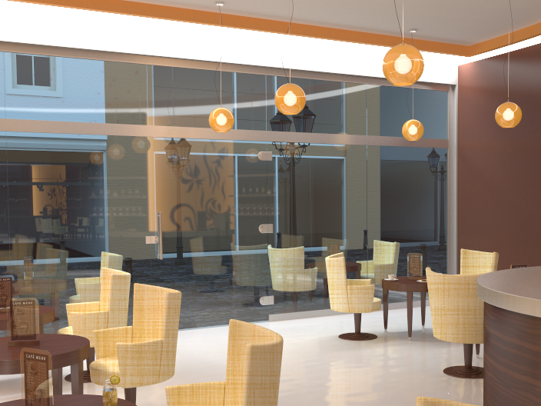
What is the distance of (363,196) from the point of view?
10115 millimetres

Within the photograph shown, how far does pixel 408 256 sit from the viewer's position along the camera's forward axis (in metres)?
8.46

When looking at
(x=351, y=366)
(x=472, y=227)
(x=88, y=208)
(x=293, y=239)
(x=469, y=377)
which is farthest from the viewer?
(x=472, y=227)

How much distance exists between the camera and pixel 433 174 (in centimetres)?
1067

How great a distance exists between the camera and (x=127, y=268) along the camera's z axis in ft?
28.3

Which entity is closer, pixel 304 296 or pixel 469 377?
pixel 469 377

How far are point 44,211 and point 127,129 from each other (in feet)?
4.63

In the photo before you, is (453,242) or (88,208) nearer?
(88,208)

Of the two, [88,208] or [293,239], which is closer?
[88,208]

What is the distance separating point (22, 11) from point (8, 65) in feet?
2.07

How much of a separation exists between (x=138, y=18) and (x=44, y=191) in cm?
235

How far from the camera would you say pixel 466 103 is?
1058 cm

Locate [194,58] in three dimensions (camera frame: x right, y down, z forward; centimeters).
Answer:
(-96, -185, 892)

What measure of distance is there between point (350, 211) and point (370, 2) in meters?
3.13

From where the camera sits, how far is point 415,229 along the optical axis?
414 inches

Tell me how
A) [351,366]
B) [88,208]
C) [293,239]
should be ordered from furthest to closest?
[293,239] → [88,208] → [351,366]

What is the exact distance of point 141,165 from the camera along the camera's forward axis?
871cm

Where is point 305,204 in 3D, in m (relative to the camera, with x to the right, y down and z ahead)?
(0.50, 0.03, 9.70)

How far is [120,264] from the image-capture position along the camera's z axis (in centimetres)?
859

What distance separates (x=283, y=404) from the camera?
5529 mm

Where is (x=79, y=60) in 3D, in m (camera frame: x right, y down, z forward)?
(-2.27, -1.70, 8.40)

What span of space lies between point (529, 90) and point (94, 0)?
5.81 metres

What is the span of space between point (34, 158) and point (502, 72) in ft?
21.4
